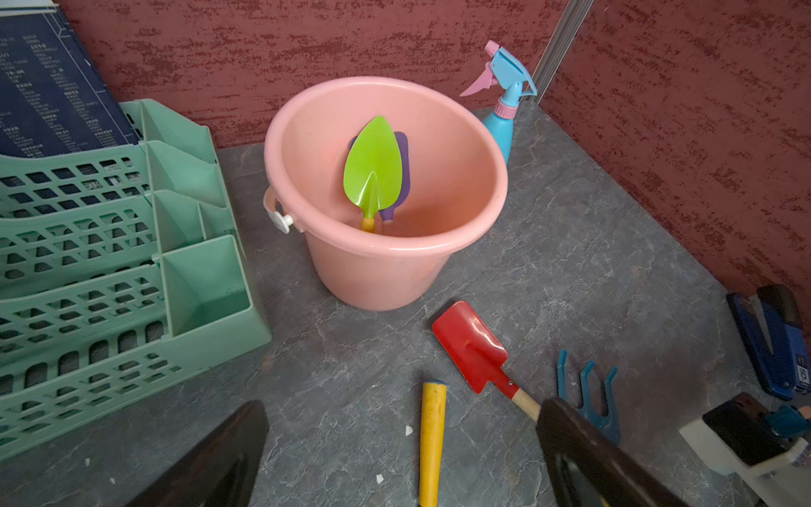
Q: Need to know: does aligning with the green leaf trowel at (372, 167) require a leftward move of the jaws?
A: Yes.
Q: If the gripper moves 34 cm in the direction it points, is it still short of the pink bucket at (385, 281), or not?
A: No.
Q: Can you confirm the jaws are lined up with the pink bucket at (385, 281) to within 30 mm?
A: No.
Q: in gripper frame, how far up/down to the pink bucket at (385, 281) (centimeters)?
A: 6.2 cm down.
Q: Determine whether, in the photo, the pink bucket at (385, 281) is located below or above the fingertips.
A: Above.
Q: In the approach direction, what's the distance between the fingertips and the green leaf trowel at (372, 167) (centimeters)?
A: 29.3 cm.
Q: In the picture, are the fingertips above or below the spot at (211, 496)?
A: Above.
